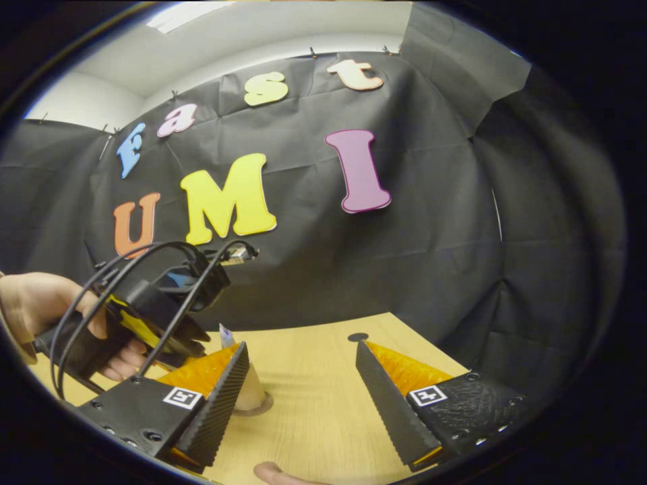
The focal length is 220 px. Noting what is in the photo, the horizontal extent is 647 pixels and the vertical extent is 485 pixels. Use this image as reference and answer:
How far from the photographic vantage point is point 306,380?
0.333 metres

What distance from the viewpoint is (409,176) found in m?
0.605

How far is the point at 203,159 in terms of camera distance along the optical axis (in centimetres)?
70.5

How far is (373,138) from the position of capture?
1.998 feet

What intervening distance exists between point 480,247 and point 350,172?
496mm

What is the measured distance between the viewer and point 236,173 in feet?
2.261

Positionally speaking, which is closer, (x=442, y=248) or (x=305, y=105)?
(x=442, y=248)

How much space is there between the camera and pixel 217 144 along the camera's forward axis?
0.711m

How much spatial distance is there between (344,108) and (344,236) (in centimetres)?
54.8

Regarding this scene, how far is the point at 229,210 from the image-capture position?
68.7 cm

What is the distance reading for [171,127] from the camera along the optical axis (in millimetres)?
732

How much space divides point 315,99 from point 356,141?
0.329m

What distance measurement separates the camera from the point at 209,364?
9.6cm

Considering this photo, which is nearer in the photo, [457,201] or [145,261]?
[457,201]

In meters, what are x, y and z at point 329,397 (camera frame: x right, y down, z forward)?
(0.018, 0.291, 0.271)

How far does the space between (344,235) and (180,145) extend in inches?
33.59

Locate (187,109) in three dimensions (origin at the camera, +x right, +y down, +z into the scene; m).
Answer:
(-0.679, -0.804, 0.734)

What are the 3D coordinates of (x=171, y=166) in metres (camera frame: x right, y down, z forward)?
(-0.657, -0.395, 0.717)

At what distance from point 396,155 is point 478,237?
1.296 feet

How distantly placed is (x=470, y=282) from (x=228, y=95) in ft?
4.333
